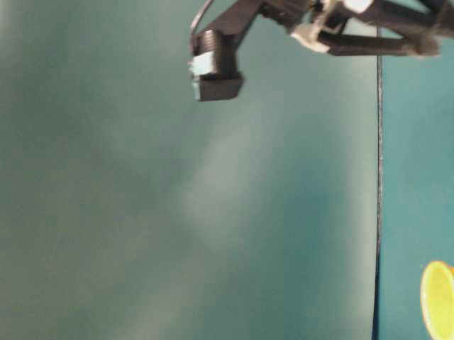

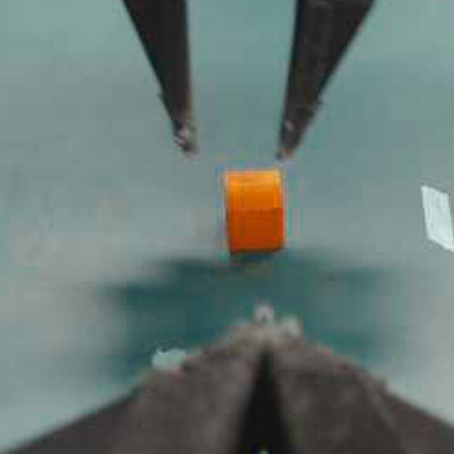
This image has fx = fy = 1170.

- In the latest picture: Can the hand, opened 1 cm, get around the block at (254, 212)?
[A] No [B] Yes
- A
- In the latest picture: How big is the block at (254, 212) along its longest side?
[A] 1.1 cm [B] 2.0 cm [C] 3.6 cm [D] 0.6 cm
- C
